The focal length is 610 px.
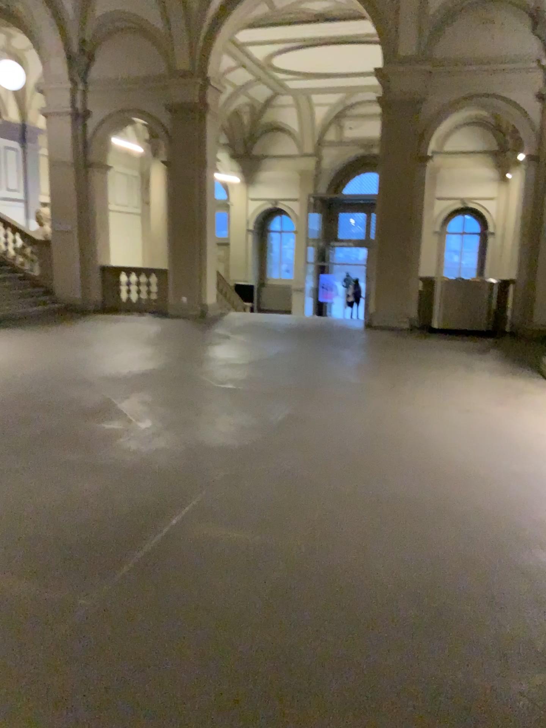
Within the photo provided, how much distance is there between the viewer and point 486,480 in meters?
4.14

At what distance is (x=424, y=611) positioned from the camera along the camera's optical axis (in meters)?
2.63

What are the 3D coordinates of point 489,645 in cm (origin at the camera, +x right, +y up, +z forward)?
(86, -115, 241)

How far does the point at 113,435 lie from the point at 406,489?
2.32 m

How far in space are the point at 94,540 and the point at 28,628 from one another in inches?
29.3

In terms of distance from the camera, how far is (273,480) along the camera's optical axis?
4.05 meters

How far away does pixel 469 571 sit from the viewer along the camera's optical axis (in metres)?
2.96

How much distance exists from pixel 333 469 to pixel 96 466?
1.64 m

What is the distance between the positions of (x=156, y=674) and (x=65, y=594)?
0.69m

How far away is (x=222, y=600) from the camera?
268 cm

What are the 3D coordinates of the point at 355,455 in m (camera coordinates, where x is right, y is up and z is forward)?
(0.63, -0.74, 4.55)

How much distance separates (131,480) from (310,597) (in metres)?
1.68

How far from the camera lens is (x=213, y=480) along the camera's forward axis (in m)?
4.02

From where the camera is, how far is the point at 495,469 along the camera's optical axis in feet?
14.3

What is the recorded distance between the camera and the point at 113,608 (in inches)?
102

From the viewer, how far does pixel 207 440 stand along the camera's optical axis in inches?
188

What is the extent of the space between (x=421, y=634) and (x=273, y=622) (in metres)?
0.60

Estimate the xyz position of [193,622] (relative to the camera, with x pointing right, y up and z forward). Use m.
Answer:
(-0.32, -1.10, 2.51)
